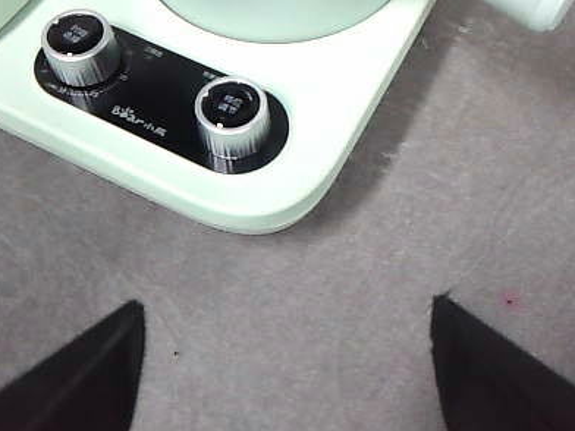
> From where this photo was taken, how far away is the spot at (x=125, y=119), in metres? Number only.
0.312
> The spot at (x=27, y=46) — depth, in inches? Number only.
13.0
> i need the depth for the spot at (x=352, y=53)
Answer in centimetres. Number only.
33.1
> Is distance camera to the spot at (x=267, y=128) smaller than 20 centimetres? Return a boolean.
False
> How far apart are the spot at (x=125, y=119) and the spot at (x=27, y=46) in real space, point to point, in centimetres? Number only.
7.1
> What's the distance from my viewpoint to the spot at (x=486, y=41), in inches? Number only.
16.0
